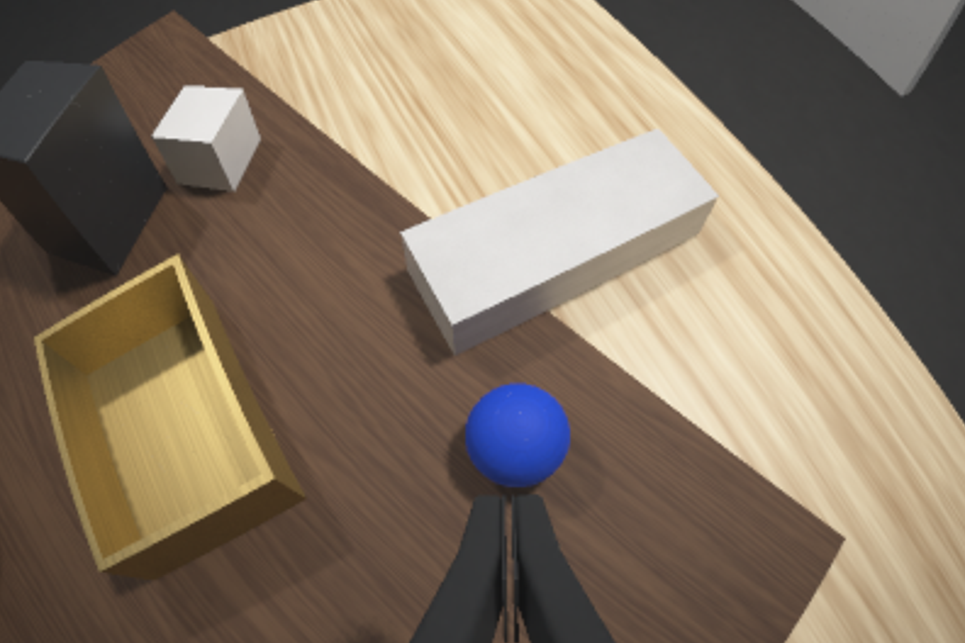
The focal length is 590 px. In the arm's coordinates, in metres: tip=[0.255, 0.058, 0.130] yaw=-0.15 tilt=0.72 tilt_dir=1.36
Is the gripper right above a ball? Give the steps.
Ball: pixel (517, 434)
Going straight down, the gripper lands at: (492, 560)
Offset right in the image ≈ 0.008 m
Offset up in the image ≈ 0.042 m
Image right, in the arm's axes = (cos(yaw), sin(yaw)) = (cos(-0.15), sin(-0.15)) = (0.989, -0.149)
Image up, in the arm's axes = (-sin(yaw), cos(yaw)) = (0.149, 0.989)
Move = offset right * image right + offset up * image up = 0.008 * (0.989, -0.149) + 0.042 * (0.149, 0.989) = (0.014, 0.040) m
New position = tip + move = (0.255, 0.058) + (0.014, 0.040) = (0.269, 0.098) m
Length of the move = sqrt(0.014^2 + 0.040^2) = 0.042 m
Lined up (within 0.02 m)? 0.042 >= 0.02, so no
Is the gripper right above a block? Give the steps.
Block: pixel (554, 237)
Going straight down, the gripper lands at: (492, 560)
Offset right in the image ≈ 0.026 m
Offset up in the image ≈ 0.130 m
Image right, in the arm's axes = (cos(yaw), sin(yaw)) = (cos(-0.15), sin(-0.15)) = (0.989, -0.149)
Image up, in the arm's axes = (-sin(yaw), cos(yaw)) = (0.149, 0.989)
Move = offset right * image right + offset up * image up = 0.026 * (0.989, -0.149) + 0.130 * (0.149, 0.989) = (0.045, 0.125) m
New position = tip + move = (0.255, 0.058) + (0.045, 0.125) = (0.300, 0.183) m
Length of the move = sqrt(0.045^2 + 0.125^2) = 0.133 m
Lined up (within 0.02 m)? 0.133 >= 0.02, so no
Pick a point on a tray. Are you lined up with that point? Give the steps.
Tray: pixel (159, 427)
Going straight down, the gripper lands at: (492, 560)
Offset right in the image ≈ -0.147 m
Offset up in the image ≈ 0.044 m
Image right, in the arm's axes = (cos(yaw), sin(yaw)) = (cos(-0.15), sin(-0.15)) = (0.989, -0.149)
Image up, in the arm's axes = (-sin(yaw), cos(yaw)) = (0.149, 0.989)
Move = offset right * image right + offset up * image up = -0.147 * (0.989, -0.149) + 0.044 * (0.149, 0.989) = (-0.139, 0.065) m
New position = tip + move = (0.255, 0.058) + (-0.139, 0.065) = (0.116, 0.123) m
Length of the move = sqrt((-0.139)^2 + 0.065^2) = 0.153 m
Lined up (within 0.02 m)? 0.153 >= 0.02, so no
